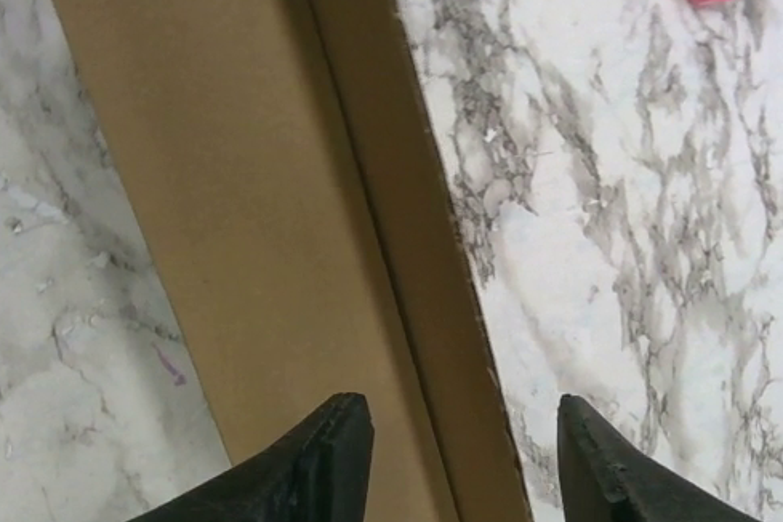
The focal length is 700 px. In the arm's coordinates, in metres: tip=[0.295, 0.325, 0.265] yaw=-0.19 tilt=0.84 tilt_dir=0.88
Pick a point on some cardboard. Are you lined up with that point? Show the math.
Cardboard: pixel (229, 28)
Where the gripper would land if lowered vertically: (363, 352)
Error right in the picture ~ -0.033 m
Error up in the picture ~ 0.088 m
Picture right, in the arm's axes = (cos(yaw), sin(yaw)) = (cos(-0.19), sin(-0.19)) = (0.982, -0.189)
Picture up, in the arm's axes = (-sin(yaw), cos(yaw)) = (0.189, 0.982)
Move = error right * picture right + error up * picture up = -0.033 * (0.982, -0.189) + 0.088 * (0.189, 0.982) = (-0.016, 0.093) m
Target = tip + move = (0.295, 0.325) + (-0.016, 0.093) = (0.279, 0.418) m
Distance to move = sqrt((-0.016)**2 + 0.093**2) = 0.094 m
Lined up (within 0.02 m)? 0.094 >= 0.02, so no
